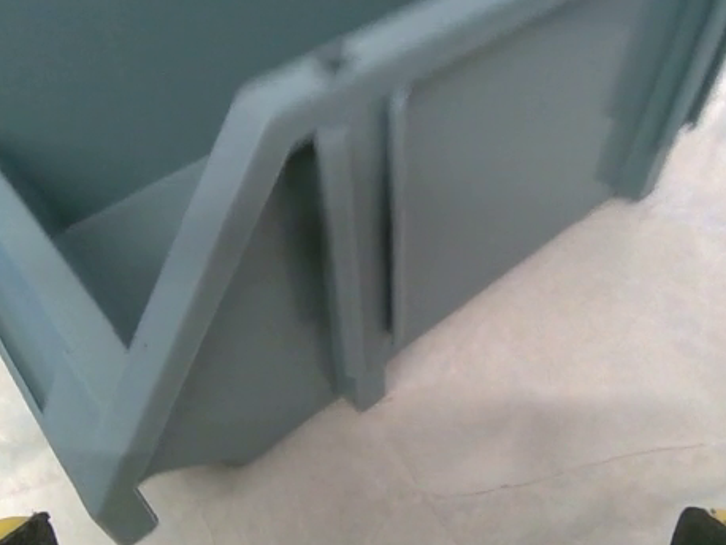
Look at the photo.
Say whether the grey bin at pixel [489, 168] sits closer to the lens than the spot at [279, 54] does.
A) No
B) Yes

B)

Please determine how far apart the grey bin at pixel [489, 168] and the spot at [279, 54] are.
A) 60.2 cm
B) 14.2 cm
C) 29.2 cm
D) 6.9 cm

B)

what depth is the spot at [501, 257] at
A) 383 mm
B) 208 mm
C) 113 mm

B)

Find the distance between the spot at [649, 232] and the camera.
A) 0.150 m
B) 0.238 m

B)

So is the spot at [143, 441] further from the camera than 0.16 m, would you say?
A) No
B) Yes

A)

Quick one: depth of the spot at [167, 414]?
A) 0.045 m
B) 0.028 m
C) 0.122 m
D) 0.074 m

C)

